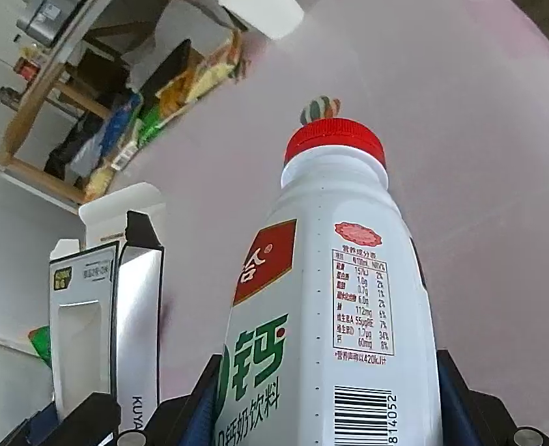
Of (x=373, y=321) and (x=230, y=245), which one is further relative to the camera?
(x=230, y=245)

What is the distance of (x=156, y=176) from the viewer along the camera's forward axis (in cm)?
48.4

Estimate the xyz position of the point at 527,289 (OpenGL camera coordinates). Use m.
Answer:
(0.105, -0.026, -0.142)

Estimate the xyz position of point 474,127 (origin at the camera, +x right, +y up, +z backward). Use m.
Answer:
(0.108, 0.055, -0.197)

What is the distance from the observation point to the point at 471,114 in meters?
0.203

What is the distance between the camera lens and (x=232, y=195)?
333 millimetres

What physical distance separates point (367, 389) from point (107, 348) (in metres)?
0.136

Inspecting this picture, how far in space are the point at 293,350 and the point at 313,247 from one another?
0.027m

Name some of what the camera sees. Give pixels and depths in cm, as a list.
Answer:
- red-capped milk-drink bottle (330, 357): 8.3 cm

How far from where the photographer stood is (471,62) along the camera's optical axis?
0.719 feet

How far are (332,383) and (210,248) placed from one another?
252mm

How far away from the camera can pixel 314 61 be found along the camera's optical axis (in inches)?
13.65

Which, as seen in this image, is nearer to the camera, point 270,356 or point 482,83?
point 270,356

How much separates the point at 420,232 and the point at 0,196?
7.625 ft

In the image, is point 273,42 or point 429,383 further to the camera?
point 273,42

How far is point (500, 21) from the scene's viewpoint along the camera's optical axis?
0.740 feet

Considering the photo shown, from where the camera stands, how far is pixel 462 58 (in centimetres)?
22.7

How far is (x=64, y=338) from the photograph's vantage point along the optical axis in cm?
19.4
